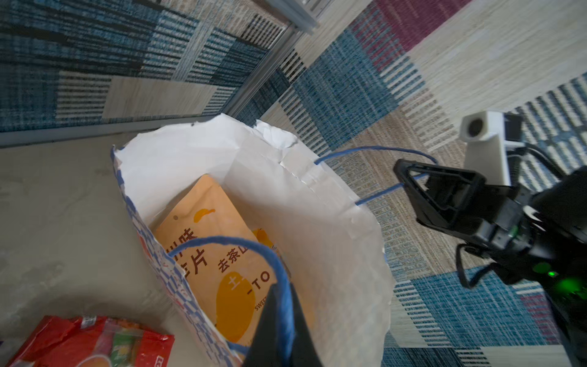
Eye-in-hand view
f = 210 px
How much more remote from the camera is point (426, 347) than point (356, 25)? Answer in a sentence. It's 5 inches deeper.
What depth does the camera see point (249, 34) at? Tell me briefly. About 19 inches.
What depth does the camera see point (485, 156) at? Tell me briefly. 9 inches, roughly.
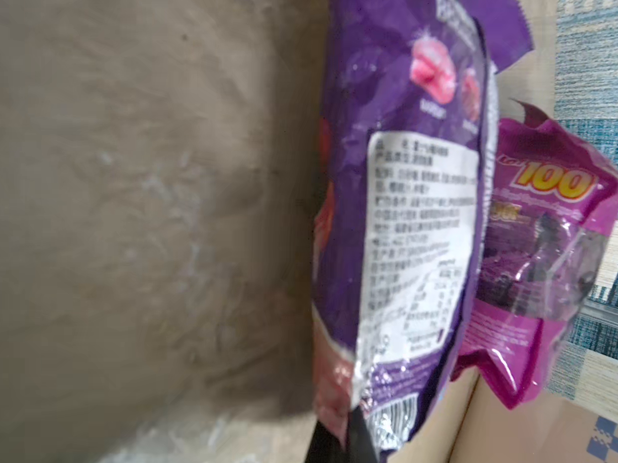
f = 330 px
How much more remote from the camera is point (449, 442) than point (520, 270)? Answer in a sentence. It's 5 inches deeper.
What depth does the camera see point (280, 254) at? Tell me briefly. About 4 inches.
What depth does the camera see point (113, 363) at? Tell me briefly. 3 inches, roughly.
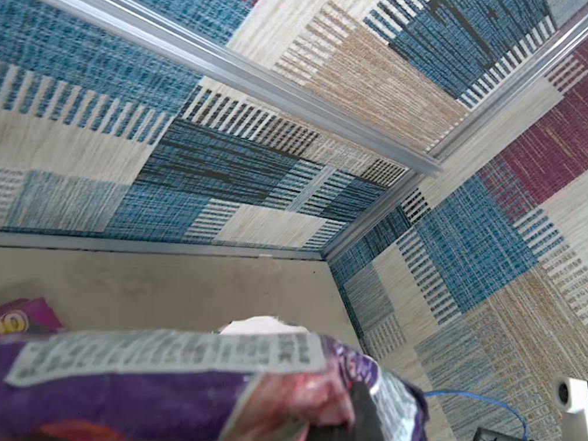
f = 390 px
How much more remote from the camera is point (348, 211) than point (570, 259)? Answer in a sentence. It's 12 inches deeper.
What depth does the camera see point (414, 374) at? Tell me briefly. About 35 inches.
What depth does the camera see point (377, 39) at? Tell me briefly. 22 inches, roughly.
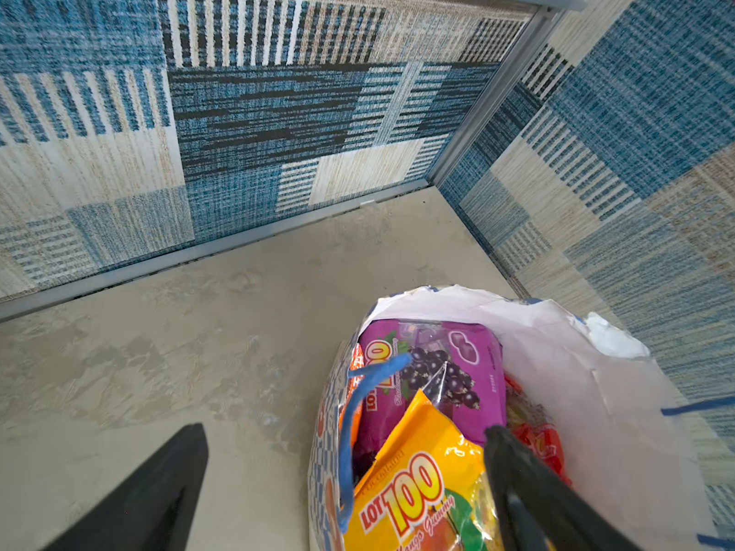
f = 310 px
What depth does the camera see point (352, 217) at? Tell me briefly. About 24 inches.
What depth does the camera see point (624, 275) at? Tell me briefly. 22 inches, roughly.
